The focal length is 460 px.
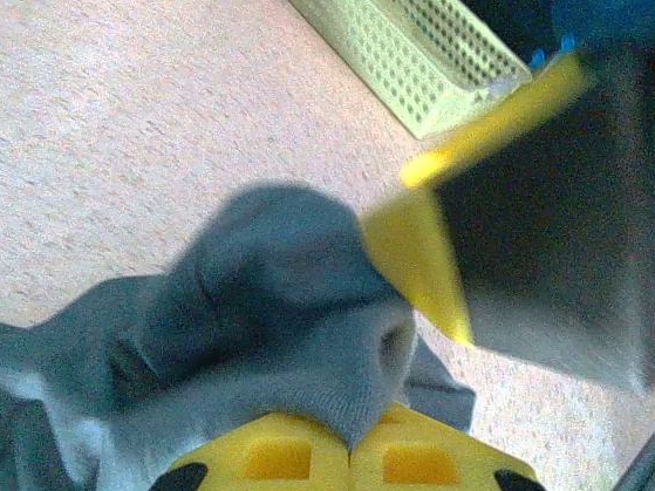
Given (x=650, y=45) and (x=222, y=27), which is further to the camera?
(x=222, y=27)

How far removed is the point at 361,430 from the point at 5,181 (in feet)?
1.092

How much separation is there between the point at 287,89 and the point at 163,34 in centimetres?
13.4

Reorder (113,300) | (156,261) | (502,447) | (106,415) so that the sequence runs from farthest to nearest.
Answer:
(502,447)
(156,261)
(113,300)
(106,415)

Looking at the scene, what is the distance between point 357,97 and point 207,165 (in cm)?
23.5

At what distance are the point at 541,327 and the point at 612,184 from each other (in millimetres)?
29

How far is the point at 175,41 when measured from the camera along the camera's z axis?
1.527 feet

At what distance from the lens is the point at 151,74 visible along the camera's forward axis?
425 mm

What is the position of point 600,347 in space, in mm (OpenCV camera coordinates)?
(48, 18, 78)

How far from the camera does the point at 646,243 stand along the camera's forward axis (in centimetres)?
6.8

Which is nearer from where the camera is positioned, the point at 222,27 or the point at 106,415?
the point at 106,415

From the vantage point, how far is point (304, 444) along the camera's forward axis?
0.232ft

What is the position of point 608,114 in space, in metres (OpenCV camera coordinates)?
(0.040, -0.019, 0.063)

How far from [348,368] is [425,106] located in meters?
0.484

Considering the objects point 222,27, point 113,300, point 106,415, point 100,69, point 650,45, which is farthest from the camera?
point 222,27

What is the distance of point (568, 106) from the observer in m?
0.065

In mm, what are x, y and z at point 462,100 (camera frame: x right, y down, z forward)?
(153, -165, 513)

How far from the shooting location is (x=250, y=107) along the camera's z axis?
0.457 m

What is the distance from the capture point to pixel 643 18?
536 millimetres

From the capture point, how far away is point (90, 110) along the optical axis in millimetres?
372

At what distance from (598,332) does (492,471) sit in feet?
0.109

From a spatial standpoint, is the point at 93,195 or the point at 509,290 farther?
the point at 93,195

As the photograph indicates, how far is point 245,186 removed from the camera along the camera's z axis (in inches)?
15.53
